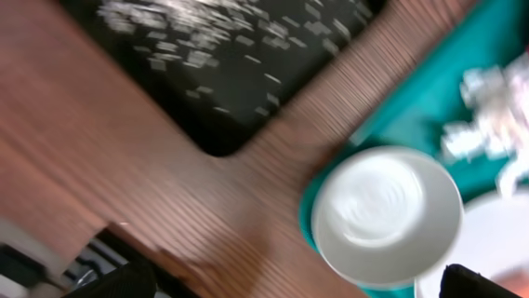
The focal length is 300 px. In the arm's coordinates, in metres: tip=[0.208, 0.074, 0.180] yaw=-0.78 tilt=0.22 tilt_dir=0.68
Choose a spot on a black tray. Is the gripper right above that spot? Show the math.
Black tray: pixel (224, 84)
Going straight down, the gripper lands at: (292, 156)
Gap right in the picture ≈ -0.058 m
Gap up in the picture ≈ 0.065 m
Picture right, in the arm's axes = (cos(yaw), sin(yaw)) = (cos(-0.78), sin(-0.78)) = (0.711, -0.703)
Picture up, in the arm's axes = (-sin(yaw), cos(yaw)) = (0.703, 0.711)
Move = gap right × picture right + gap up × picture up = -0.058 × (0.711, -0.703) + 0.065 × (0.703, 0.711) = (0.004, 0.087) m
New position = tip + move = (0.208, 0.074) + (0.004, 0.087) = (0.212, 0.161) m
Distance to move = √(0.004² + 0.087²) = 0.087 m
Lined up (within 0.02 m)? 0.087 ≥ 0.02, so no
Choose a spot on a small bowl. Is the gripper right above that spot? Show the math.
Small bowl: pixel (386, 215)
Going straight down, the gripper lands at: (292, 156)
Gap right in the picture ≈ 0.087 m
Gap up in the picture ≈ -0.053 m
Picture right, in the arm's axes = (cos(yaw), sin(yaw)) = (cos(-0.78), sin(-0.78)) = (0.711, -0.703)
Picture up, in the arm's axes = (-sin(yaw), cos(yaw)) = (0.703, 0.711)
Move = gap right × picture right + gap up × picture up = 0.087 × (0.711, -0.703) + (-0.053) × (0.703, 0.711) = (0.025, -0.099) m
New position = tip + move = (0.208, 0.074) + (0.025, -0.099) = (0.233, -0.025) m
Distance to move = √(0.025² + (-0.099)²) = 0.102 m
Lined up (within 0.02 m)? 0.102 ≥ 0.02, so no
